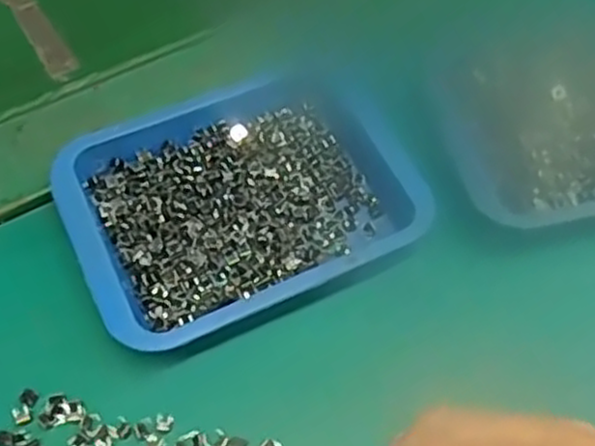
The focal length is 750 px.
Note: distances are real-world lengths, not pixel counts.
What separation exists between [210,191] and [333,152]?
6.7cm

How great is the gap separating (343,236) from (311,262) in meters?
0.021

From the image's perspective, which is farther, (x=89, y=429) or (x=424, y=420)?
(x=89, y=429)

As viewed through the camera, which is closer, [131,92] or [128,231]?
[128,231]

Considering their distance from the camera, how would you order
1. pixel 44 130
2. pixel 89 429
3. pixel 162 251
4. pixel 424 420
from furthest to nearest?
pixel 44 130 → pixel 162 251 → pixel 89 429 → pixel 424 420

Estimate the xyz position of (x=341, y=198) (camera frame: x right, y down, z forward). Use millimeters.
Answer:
(22, -12, 367)

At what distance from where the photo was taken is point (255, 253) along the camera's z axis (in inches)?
13.69

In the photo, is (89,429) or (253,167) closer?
(89,429)

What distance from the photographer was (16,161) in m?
0.373

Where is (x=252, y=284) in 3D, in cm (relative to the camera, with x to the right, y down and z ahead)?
(-2.0, 2.8, 34.1)

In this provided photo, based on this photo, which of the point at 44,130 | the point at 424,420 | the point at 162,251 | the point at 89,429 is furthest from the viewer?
the point at 44,130

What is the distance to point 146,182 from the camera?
364 mm

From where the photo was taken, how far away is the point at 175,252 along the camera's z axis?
346 millimetres

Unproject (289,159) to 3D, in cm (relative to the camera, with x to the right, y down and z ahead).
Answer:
(-0.4, -3.2, 37.6)

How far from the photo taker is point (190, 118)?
38.3 cm

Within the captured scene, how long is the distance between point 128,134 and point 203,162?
0.039m

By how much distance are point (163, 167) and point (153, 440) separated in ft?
0.433

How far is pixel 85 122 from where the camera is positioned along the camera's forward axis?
0.383m

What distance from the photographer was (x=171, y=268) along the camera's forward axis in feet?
1.122

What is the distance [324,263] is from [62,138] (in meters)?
0.149

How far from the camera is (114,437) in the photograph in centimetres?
30.9

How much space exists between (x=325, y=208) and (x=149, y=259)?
0.285 ft

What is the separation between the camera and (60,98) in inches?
15.51
